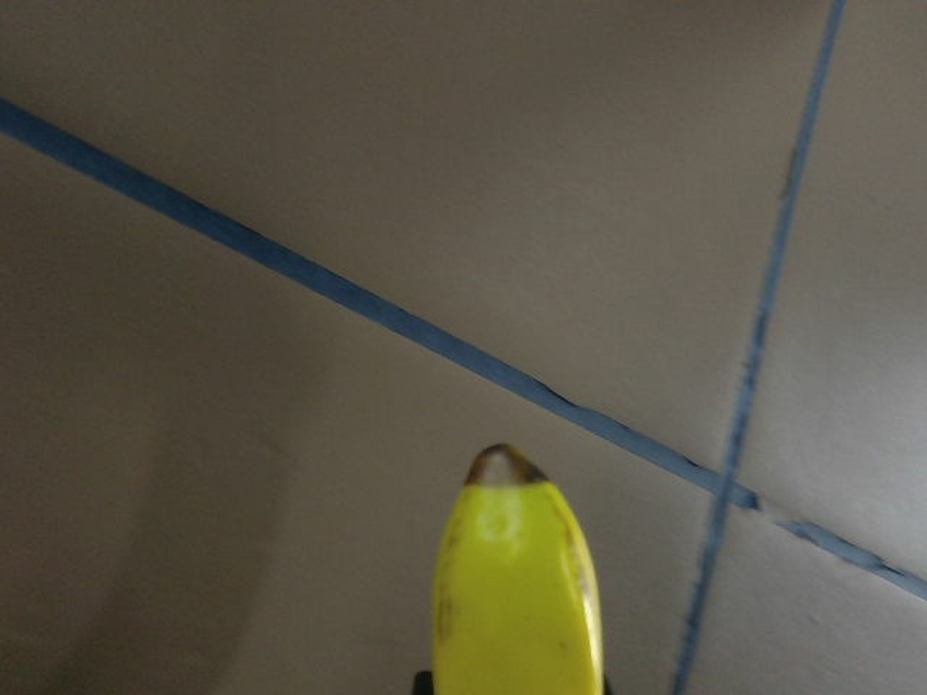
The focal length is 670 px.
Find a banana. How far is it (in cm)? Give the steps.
Location: (516, 623)
Edge pixels: (436, 569), (593, 569)
Span in the image = 593 − 436 = 157 px
Physical span ≈ 3.1 cm
Depth = focal length × physical span / span in the image = 670 × 3.1 / 157 = 13.2 cm
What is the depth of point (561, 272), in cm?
30.7
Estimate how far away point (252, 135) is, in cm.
25.4
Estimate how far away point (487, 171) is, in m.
0.29
